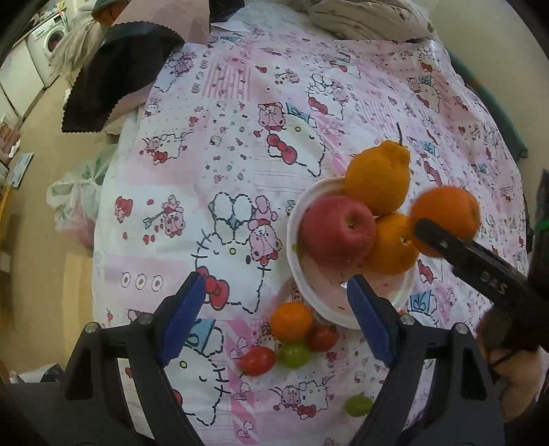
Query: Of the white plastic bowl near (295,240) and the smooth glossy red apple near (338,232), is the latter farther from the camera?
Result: no
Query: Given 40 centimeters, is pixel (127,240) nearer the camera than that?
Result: yes
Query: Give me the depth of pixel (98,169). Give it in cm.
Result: The camera is 44 centimeters from pixel (98,169).
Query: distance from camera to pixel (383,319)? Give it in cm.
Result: Estimated at 7 centimeters.
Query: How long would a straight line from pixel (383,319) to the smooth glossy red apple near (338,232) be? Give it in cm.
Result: They're about 13 centimeters apart.
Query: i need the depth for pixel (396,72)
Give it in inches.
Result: 20 inches, roughly.
